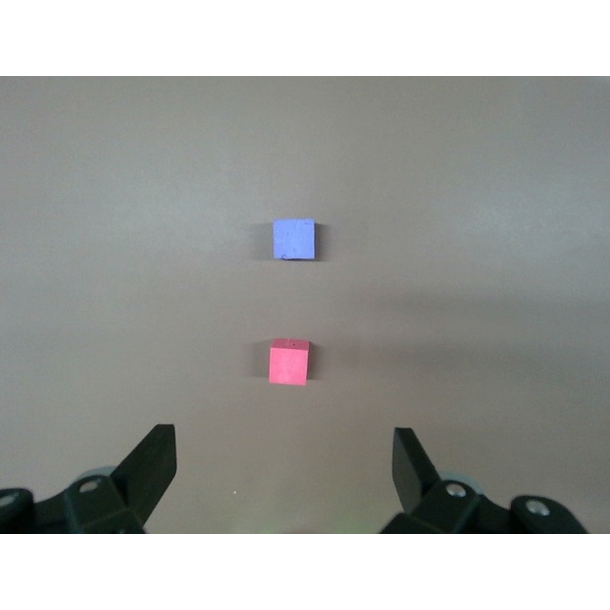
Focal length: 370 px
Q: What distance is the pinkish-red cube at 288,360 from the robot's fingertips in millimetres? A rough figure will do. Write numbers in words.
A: four hundred twenty-four millimetres
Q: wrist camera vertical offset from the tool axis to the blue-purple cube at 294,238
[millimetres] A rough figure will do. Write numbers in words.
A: one hundred thirty-three millimetres up
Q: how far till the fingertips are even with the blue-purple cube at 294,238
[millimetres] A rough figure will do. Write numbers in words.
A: four hundred eight millimetres
